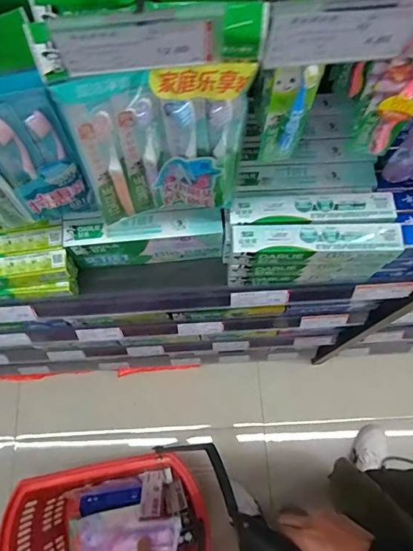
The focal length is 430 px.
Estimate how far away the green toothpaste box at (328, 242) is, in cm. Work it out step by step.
Endpoints: (231, 242), (403, 237)
Actual span ≈ 23.2 cm
Span in the image = √((403 - 231)² + (242 - 237)²) = 172 px
Distance from the camera = focal length × actual span / span in the image = 430 × 23.2 / 172 = 58.0 cm
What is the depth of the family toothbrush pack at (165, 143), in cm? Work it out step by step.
Endpoints: (47, 89), (249, 87)
Actual span ≈ 21.1 cm
Span in the image = √((249 - 47)² + (89 - 87)²) = 202 px
Distance from the camera = focal length × actual span / span in the image = 430 × 21.1 / 202 = 44.9 cm
